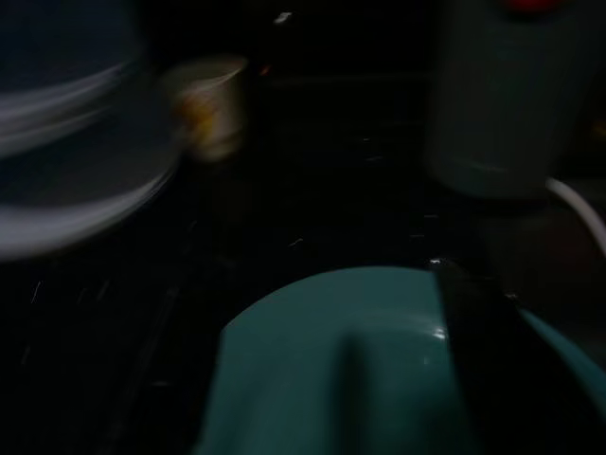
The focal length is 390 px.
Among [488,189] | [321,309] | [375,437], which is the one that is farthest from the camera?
[488,189]

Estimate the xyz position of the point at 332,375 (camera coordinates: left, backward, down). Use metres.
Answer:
(-0.013, -0.195, 0.076)

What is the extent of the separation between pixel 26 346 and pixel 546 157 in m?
0.377

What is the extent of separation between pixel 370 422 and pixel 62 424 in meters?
0.164

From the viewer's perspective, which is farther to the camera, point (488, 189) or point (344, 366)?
point (488, 189)

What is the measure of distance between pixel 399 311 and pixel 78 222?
0.268 metres

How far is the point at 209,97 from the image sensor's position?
35.2 centimetres

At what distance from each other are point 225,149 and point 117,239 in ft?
0.438

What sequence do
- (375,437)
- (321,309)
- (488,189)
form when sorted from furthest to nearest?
(488,189), (321,309), (375,437)

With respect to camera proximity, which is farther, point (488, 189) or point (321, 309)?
point (488, 189)

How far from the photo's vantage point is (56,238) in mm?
315

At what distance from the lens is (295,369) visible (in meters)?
0.199

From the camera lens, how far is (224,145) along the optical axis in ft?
1.260

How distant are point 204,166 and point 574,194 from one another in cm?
32.4

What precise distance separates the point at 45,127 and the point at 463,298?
0.302m

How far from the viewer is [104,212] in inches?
12.96

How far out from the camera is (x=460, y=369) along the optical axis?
2.93 inches

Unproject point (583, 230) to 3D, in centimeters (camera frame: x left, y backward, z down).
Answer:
(-20.3, -28.4, 0.4)

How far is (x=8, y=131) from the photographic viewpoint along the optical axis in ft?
0.849

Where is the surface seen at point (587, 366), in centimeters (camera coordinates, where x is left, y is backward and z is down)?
(-12.7, -17.5, 6.4)

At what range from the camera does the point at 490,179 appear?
11.95 inches

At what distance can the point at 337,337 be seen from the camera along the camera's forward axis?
8.29 inches
